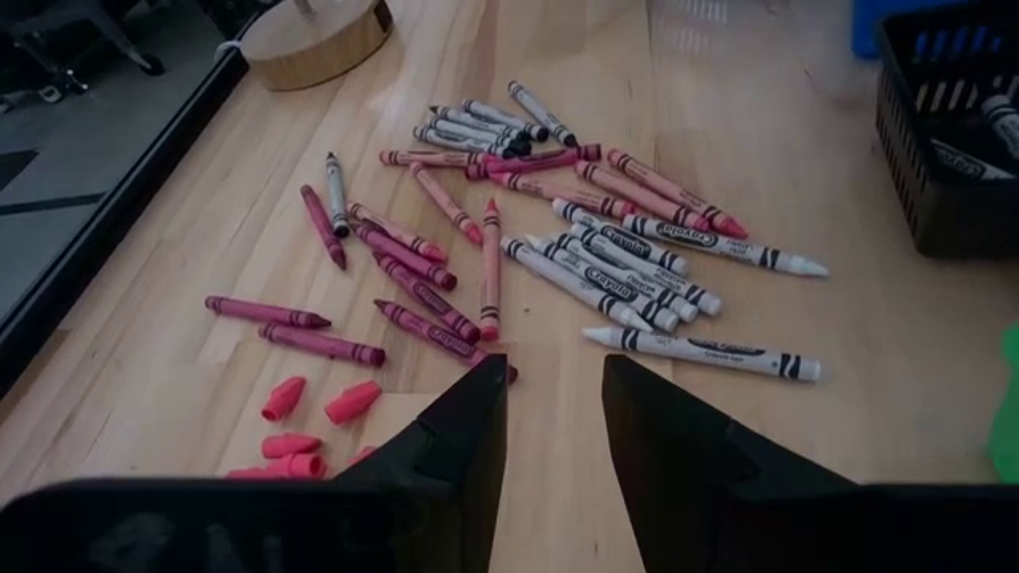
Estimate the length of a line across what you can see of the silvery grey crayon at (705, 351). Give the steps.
True span ≈ 9.2 cm
Endpoints: (583, 331), (820, 371)
Span in pixels = √((820 − 583)² + (371 − 331)²) = 240 px
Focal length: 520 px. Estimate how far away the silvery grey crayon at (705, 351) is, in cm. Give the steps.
Depth = focal length × true span ÷ span in pixels = 520 × 9.2 ÷ 240 = 19.9 cm
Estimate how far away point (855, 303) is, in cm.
20.8
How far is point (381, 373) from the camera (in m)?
0.247
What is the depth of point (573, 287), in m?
0.243
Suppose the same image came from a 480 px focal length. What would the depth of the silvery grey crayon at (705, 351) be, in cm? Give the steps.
Depth = focal length × true span ÷ span in pixels = 480 × 9.2 ÷ 240 = 18.4 cm
